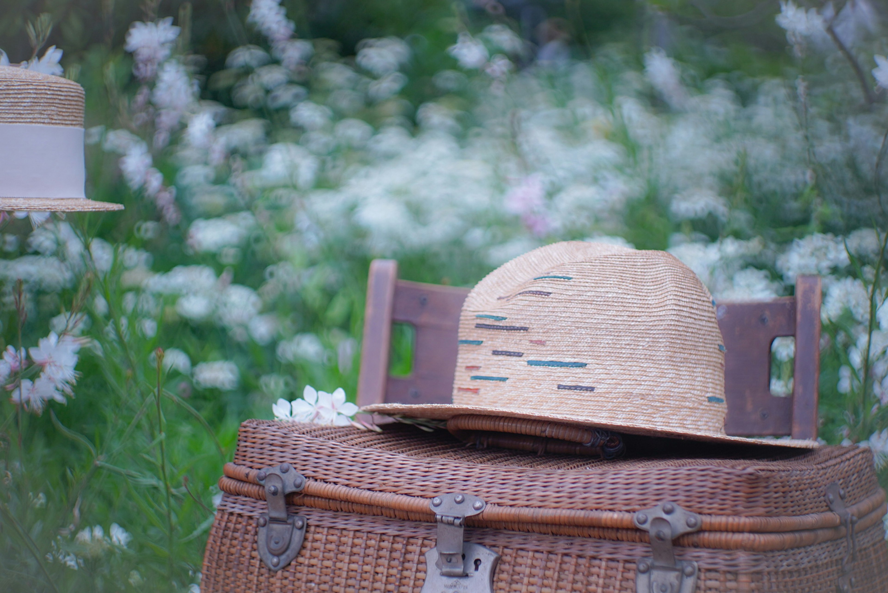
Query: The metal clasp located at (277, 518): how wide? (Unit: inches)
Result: Roughly 1.1 in.
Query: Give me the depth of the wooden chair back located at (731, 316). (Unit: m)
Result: Maybe 0.931 m.
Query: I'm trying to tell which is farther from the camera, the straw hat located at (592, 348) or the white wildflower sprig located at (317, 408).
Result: The farther one is the white wildflower sprig.
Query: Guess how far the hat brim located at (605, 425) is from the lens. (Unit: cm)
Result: That's 70.8 cm.
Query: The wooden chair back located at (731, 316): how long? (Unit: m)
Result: Maybe 0.372 m.
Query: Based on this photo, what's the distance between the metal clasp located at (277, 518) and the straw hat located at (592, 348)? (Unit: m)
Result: Straight line: 0.229 m.
